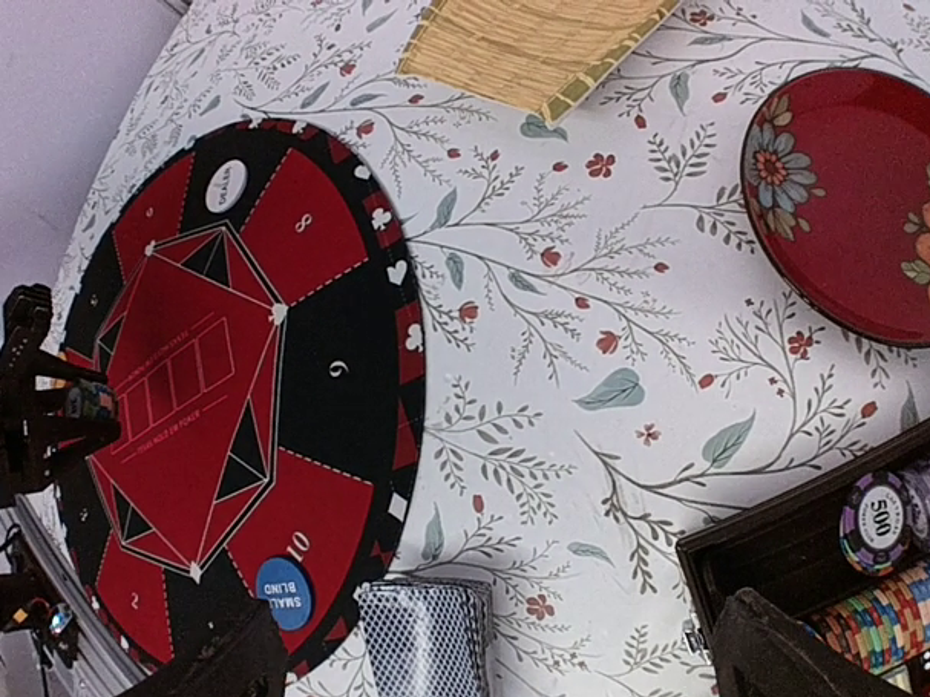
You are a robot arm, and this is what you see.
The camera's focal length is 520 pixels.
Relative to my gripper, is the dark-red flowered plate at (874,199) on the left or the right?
Right for the dark-red flowered plate.
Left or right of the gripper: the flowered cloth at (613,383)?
I'd say right.
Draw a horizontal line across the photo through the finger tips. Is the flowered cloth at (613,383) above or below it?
The flowered cloth at (613,383) appears above the finger tips in the photo.
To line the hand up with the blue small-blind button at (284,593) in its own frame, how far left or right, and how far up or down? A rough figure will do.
Go 0.13 m left and 0.17 m down.
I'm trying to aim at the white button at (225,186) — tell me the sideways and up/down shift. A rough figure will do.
Correction is 0.22 m left and 0.06 m up.
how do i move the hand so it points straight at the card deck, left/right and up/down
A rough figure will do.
Move 0.03 m left and 0.14 m down.
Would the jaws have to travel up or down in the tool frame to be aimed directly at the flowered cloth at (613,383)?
Go down.
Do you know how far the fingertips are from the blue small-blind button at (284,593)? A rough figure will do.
0.25 m, roughly.
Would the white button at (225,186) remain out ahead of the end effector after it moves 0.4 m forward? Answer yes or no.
no
